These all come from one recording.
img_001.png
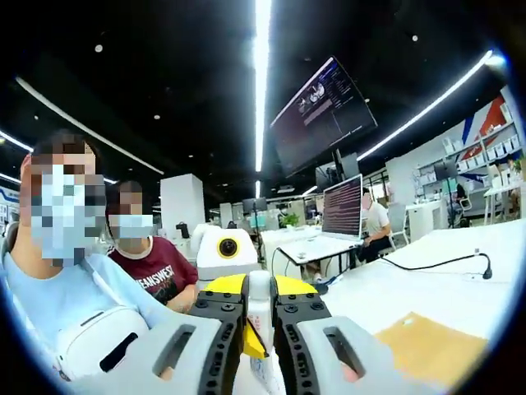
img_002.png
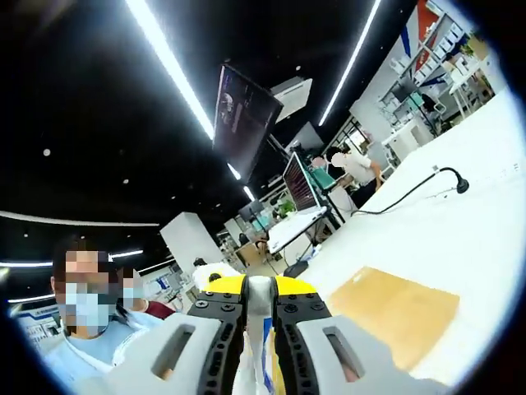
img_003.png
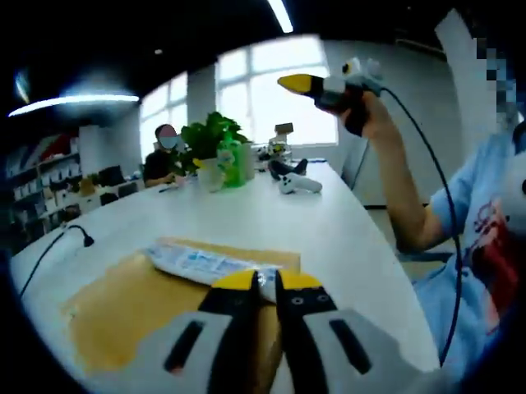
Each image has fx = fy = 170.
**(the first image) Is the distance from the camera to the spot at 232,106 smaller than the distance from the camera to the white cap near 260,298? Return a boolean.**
false

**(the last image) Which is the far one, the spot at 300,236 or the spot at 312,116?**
The spot at 312,116.

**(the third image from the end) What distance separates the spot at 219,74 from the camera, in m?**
It's about 1.78 meters away.

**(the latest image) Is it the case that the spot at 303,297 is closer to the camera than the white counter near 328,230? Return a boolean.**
true

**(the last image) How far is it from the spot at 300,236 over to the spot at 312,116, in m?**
I'd say 2.19 meters.

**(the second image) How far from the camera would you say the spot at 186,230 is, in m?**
4.29 meters, roughly.

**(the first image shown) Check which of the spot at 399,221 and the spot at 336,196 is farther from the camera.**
The more distant is the spot at 399,221.

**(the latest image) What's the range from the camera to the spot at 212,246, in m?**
Roughly 0.19 meters.

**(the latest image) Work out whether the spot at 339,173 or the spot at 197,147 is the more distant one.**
The farther one is the spot at 339,173.

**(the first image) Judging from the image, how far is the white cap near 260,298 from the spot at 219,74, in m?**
About 2.42 meters apart.

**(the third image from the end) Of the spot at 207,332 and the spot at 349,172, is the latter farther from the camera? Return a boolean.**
true

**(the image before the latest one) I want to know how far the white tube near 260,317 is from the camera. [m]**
Estimated at 0.09 meters.

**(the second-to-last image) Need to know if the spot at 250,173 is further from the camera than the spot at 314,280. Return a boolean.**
true

